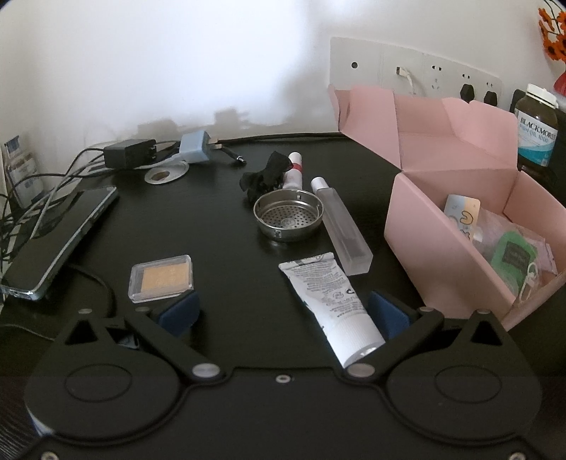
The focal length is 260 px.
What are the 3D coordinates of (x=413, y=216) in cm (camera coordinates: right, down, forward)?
(8.1, -0.9, 15.2)

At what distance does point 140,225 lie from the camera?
217 millimetres

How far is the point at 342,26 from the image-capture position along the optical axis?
30.5cm

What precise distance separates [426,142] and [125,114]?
41.5cm

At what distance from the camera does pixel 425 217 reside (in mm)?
138

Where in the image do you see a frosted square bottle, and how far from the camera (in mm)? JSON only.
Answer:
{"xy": [341, 226], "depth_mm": 188}

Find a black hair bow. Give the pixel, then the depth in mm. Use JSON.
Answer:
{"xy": [265, 175], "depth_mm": 224}

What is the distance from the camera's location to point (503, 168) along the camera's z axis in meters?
0.181

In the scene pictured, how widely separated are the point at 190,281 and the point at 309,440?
143 mm

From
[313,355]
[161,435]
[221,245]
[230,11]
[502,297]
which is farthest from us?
[230,11]

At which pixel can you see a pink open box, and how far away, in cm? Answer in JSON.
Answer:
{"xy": [425, 230], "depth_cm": 14.1}

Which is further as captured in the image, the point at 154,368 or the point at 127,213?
the point at 127,213

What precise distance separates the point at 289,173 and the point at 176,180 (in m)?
0.132

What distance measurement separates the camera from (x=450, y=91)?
37.9 cm

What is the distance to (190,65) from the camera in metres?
0.312

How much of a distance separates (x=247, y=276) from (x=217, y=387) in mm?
120

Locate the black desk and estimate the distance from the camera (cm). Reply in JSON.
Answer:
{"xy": [219, 219], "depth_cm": 22.2}

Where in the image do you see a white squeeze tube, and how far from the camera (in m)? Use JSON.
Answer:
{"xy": [327, 301], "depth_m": 0.142}

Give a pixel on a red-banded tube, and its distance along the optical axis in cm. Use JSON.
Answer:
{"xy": [295, 170], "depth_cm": 25.3}

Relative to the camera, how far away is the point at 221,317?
14.8 centimetres

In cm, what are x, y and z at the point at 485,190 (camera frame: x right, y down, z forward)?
(18.6, -3.8, 19.0)

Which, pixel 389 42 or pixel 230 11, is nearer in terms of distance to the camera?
pixel 230 11

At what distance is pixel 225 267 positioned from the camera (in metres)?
0.179
